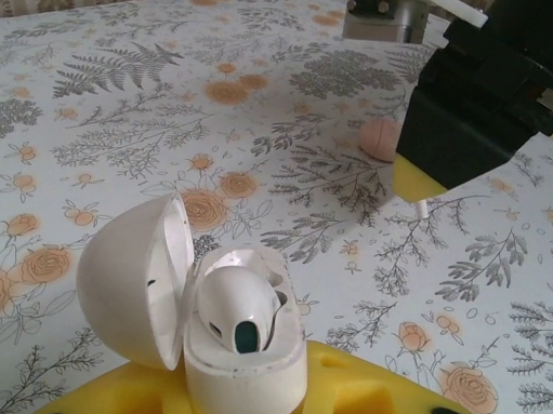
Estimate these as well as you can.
**Question:** Panning which way, left or right, would be a mistake if you want the lid centred in the shot?
**Answer:** Right

**Question:** If a printed copy of the photo were rotated by 180 degrees once, where would the lid be, left or right?
**Answer:** Right

